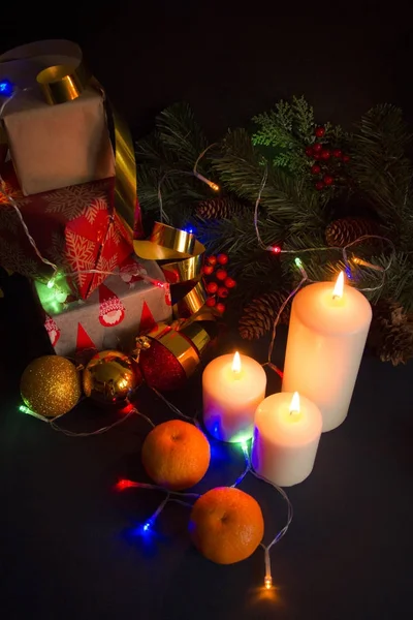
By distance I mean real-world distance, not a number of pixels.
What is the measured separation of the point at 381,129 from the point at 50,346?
66 centimetres

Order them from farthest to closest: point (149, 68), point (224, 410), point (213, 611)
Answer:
point (149, 68) → point (224, 410) → point (213, 611)

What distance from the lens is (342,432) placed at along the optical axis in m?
0.91

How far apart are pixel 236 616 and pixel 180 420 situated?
0.29 m

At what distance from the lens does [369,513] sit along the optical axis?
2.66 feet

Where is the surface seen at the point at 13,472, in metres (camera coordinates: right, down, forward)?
(-0.28, 0.24, 0.86)

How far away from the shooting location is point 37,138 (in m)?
0.83

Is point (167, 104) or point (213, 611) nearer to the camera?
point (213, 611)

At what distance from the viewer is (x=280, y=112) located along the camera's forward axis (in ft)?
3.35

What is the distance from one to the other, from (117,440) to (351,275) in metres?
0.44

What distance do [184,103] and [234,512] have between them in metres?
0.69

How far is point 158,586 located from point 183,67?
2.66 feet

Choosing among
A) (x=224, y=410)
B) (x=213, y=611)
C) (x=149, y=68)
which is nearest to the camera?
(x=213, y=611)

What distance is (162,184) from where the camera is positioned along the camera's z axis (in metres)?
1.09

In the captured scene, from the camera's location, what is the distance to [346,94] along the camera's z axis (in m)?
1.02

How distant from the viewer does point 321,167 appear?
1045 mm

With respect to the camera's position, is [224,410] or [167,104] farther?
[167,104]

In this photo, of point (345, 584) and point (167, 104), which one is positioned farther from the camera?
point (167, 104)

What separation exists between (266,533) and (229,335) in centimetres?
37

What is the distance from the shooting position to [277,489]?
0.84 metres

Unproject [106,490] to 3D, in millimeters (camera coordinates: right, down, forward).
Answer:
(-142, 257, 836)

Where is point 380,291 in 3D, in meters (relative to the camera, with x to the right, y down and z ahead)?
(0.27, -0.03, 0.92)

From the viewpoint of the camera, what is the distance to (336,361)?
2.66ft
